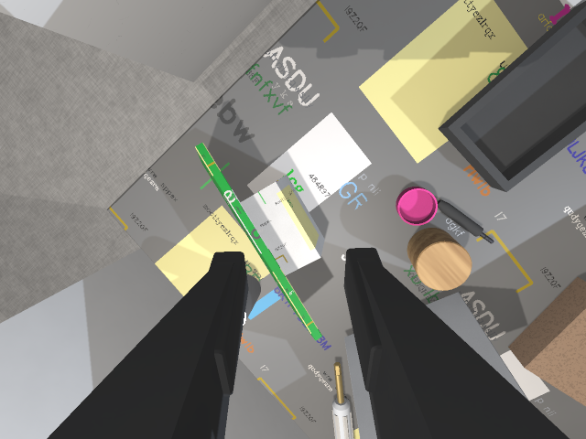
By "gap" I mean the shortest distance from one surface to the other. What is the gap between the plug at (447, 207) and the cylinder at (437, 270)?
approx. 0.011 m
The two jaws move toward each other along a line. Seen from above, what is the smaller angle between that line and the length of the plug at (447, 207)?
approx. 37°
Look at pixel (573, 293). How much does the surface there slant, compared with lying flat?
approx. 90°
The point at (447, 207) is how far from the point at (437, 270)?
approx. 0.054 m
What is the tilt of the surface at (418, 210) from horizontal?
approx. 0°
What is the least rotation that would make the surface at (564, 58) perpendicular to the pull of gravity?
approx. 0°
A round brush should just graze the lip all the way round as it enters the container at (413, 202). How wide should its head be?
approx. 0.028 m
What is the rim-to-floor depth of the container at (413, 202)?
approx. 0.009 m
